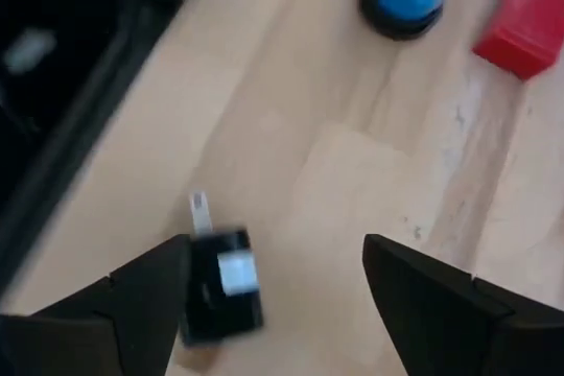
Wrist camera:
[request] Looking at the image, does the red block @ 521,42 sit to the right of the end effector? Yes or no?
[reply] yes
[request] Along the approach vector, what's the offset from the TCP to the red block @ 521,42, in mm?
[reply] 88 millimetres from the fingertips.
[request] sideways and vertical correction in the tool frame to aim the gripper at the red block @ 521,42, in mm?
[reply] It's 128 millimetres right and 66 millimetres up in the gripper's frame.
